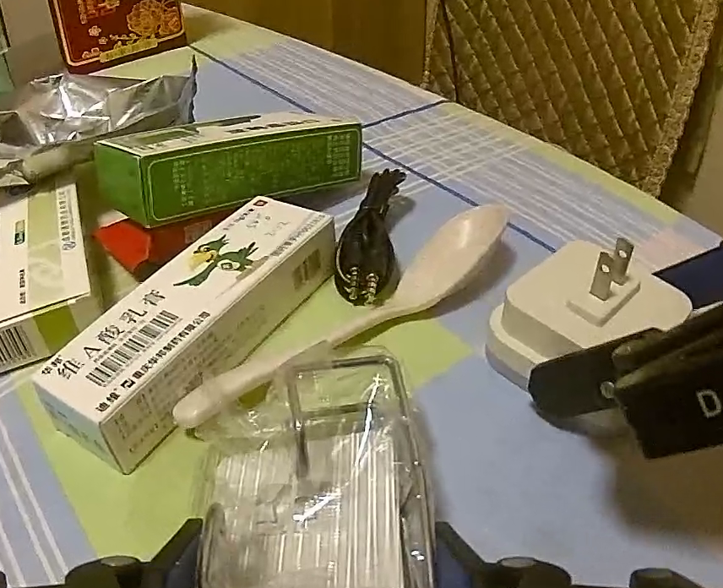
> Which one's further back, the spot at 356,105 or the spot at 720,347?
The spot at 356,105.
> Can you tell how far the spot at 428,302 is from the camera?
9.4 inches.
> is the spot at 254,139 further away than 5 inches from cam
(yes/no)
Yes.
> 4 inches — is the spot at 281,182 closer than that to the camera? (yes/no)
No.
